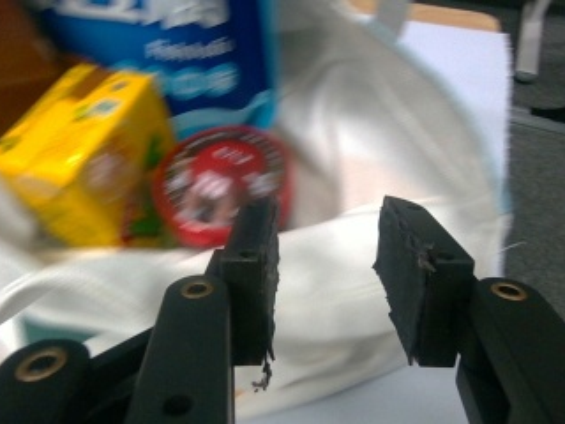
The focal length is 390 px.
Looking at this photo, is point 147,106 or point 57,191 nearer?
point 57,191

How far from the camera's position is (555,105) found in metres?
1.203

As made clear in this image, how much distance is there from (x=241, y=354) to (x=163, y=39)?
144 millimetres

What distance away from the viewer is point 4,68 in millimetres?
169

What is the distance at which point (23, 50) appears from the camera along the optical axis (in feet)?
0.557

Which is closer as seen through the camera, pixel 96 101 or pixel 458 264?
pixel 458 264

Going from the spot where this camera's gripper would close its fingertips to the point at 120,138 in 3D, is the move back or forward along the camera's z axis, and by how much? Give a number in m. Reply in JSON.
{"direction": "forward", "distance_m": 0.051}

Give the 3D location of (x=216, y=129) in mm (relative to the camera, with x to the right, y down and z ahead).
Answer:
(-34, -42, 197)

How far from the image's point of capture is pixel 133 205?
0.179m

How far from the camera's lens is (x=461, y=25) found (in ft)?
1.333

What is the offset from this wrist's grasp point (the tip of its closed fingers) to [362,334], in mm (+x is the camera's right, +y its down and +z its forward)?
(27, 52, 68)

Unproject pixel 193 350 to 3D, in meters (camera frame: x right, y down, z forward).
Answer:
(-0.013, 0.020, 0.055)

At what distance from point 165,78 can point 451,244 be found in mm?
152

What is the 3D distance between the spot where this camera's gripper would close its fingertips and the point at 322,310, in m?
0.076

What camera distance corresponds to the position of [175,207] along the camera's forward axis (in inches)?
6.78

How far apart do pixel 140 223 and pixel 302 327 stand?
92 millimetres

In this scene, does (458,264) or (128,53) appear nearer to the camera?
(458,264)

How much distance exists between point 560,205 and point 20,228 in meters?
1.178

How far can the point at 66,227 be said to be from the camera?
176mm

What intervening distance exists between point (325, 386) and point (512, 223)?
97.3 cm

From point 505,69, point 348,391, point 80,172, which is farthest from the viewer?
point 505,69

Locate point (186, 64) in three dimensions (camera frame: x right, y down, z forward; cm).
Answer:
(-4.4, -6.7, 17.5)

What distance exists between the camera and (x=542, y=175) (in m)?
1.049

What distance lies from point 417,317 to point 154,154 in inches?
5.96

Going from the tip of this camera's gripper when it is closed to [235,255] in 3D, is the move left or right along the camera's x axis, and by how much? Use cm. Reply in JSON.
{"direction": "left", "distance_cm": 2.0}

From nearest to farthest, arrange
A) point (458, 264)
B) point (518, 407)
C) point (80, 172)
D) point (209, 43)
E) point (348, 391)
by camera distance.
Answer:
1. point (518, 407)
2. point (458, 264)
3. point (80, 172)
4. point (209, 43)
5. point (348, 391)

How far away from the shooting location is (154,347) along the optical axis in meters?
0.056
